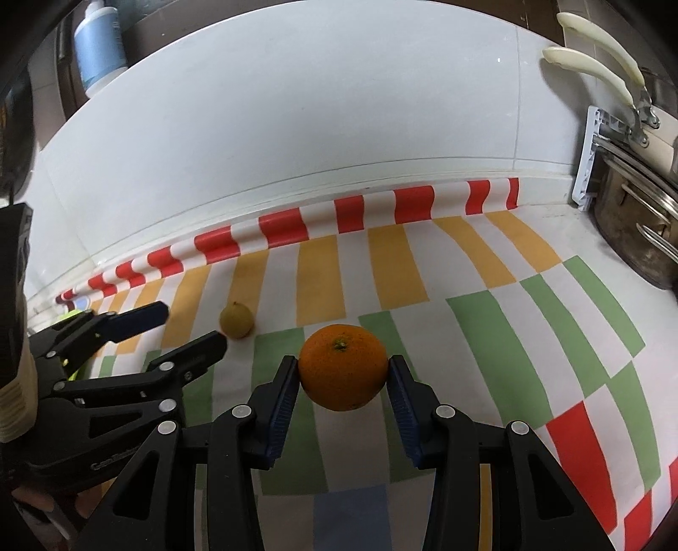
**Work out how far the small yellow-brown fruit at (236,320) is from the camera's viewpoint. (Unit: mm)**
Depth: 181 millimetres.

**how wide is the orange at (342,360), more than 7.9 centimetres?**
No

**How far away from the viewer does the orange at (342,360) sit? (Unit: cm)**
Looks like 10.5 centimetres.

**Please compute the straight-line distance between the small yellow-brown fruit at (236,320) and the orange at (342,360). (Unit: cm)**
Estimated: 10.9 centimetres.

